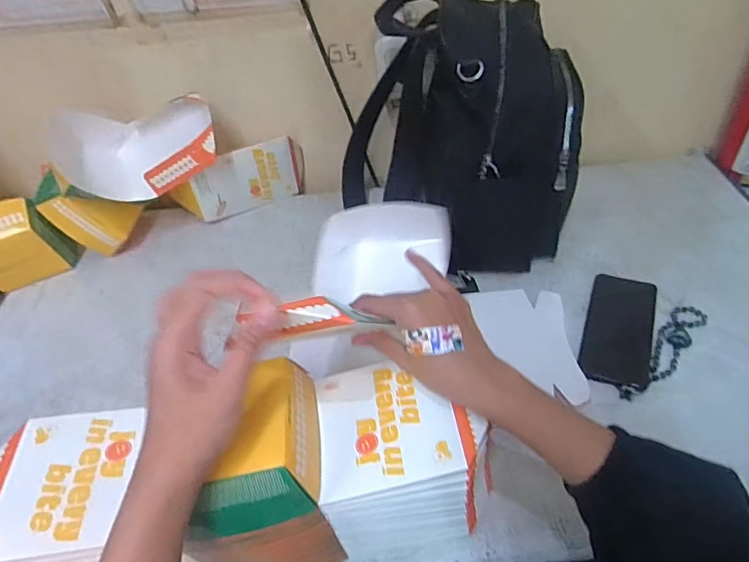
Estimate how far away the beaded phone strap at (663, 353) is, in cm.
54.8
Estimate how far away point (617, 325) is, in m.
0.560
